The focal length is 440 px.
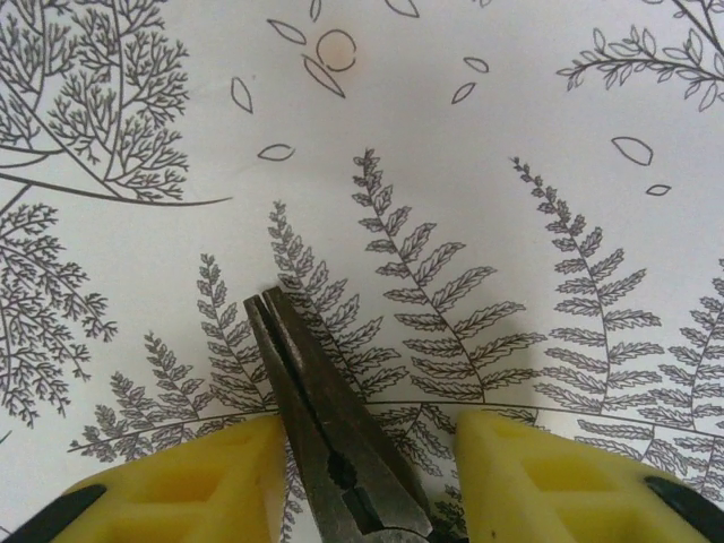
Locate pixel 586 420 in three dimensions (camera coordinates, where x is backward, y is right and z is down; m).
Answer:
(-0.093, 0.047, 0.031)

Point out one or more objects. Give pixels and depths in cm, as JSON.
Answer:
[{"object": "pliers", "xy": [304, 389], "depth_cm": 8.5}]

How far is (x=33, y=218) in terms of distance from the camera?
0.088 metres

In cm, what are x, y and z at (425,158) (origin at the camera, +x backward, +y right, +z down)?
(-8.4, 1.1, -2.2)

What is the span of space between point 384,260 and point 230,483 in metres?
0.047

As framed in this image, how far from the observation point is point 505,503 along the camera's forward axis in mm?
62

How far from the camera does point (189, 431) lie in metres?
0.095

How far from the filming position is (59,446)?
0.096 m

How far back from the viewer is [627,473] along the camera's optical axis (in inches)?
2.53

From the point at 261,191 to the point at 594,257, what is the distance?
0.067 m

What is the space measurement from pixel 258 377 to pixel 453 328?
1.64 inches

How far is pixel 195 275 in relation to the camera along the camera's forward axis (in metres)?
0.089

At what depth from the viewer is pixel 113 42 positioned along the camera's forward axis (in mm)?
82

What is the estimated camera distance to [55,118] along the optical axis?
84 millimetres

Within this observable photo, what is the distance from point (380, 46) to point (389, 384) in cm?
6.6
